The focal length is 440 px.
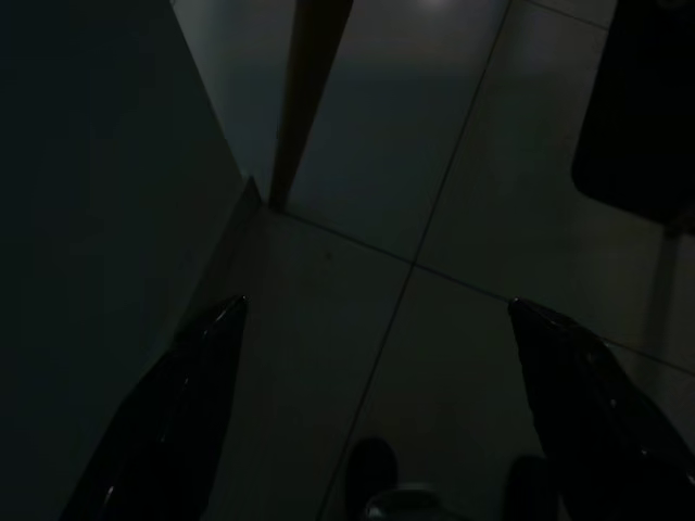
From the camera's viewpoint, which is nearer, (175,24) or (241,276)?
(175,24)

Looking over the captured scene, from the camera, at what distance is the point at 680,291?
744mm

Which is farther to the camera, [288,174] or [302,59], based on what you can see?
[288,174]

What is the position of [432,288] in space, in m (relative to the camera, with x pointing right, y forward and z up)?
(0.131, 0.713, -0.046)

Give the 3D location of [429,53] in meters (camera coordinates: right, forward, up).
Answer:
(0.147, 0.829, 0.386)

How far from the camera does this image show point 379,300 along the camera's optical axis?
2.305 feet

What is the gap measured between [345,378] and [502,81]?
23.93 inches

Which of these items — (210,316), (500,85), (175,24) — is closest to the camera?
(210,316)

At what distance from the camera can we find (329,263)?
2.339 ft

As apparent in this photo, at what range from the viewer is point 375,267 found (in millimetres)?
715

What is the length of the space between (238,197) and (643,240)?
688 millimetres

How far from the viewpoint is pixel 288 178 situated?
645 mm

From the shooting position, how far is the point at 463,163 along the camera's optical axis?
777 mm

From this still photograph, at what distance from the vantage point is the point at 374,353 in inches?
26.84

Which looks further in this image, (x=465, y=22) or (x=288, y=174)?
(x=465, y=22)

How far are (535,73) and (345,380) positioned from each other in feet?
2.171

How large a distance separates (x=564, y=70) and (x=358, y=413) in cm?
72.7

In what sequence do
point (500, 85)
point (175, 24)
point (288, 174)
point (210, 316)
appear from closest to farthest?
point (210, 316) → point (175, 24) → point (288, 174) → point (500, 85)

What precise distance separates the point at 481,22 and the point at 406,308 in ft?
1.896

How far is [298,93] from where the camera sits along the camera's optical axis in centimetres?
46.7

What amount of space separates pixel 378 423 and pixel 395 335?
133 millimetres

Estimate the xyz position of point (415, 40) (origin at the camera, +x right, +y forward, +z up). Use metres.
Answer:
(0.121, 0.832, 0.412)

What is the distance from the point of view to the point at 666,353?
710mm
